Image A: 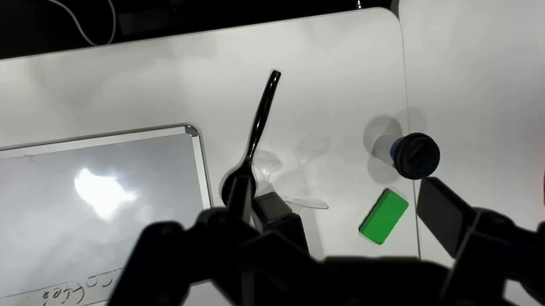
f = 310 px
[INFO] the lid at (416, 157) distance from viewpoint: 50 centimeters.
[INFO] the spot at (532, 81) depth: 67 centimeters.
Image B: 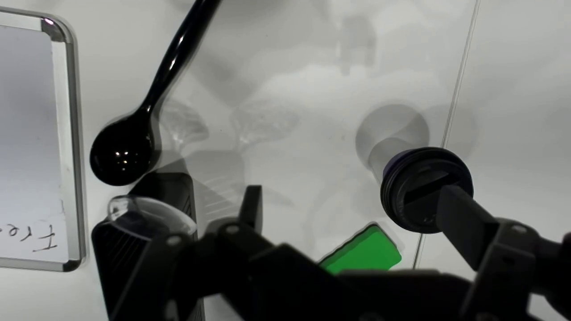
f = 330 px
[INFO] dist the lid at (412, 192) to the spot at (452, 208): 13 centimeters.
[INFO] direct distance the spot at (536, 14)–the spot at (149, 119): 41 centimeters.
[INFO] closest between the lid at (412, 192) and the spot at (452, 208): The spot at (452, 208).
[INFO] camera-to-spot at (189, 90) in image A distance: 50 centimeters.
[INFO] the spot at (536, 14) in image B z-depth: 33 centimeters.
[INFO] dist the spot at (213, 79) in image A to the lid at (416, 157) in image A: 35 centimeters.
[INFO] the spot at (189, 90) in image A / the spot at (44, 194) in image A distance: 27 centimeters.
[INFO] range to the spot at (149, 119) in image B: 33 centimeters.
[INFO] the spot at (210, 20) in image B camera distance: 32 centimeters.
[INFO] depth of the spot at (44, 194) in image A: 47 centimeters.
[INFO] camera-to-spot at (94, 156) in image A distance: 48 centimeters.
